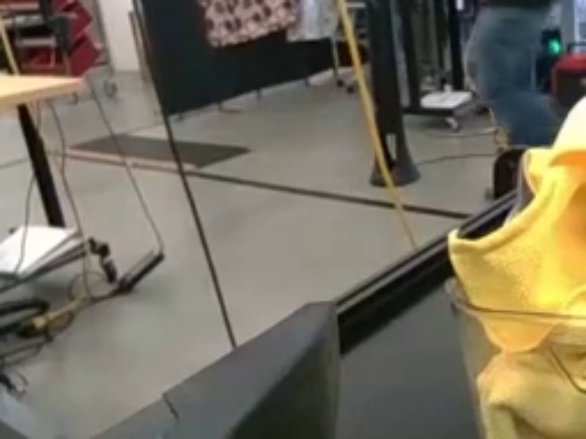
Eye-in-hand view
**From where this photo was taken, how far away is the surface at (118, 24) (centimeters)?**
Close to 537.6 cm.

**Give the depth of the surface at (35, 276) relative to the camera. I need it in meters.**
Estimated at 2.691 m.

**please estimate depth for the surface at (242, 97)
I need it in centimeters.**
Depth: 578.6 cm.

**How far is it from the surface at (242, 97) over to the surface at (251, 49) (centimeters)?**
~37.4 cm

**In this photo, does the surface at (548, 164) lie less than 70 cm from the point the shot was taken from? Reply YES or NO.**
YES

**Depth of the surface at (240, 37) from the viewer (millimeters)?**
5500 mm from the camera.

